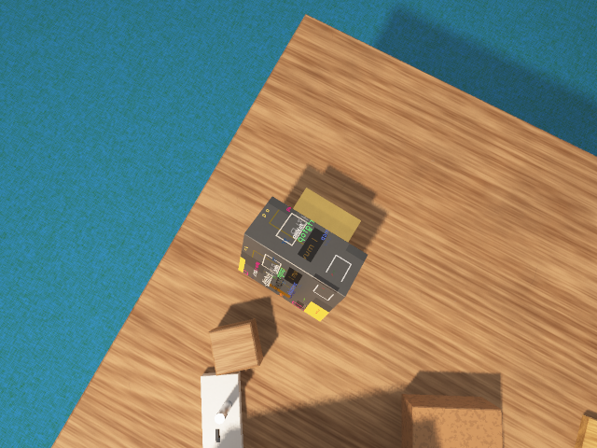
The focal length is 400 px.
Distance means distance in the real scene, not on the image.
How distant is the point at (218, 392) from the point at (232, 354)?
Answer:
0.05 meters.
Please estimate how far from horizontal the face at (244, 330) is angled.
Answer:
1°.
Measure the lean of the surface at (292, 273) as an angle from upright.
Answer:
22°.
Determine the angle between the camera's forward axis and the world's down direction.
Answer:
8°.
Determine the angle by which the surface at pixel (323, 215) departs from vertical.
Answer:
90°.
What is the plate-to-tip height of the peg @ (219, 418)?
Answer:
0.04 meters.
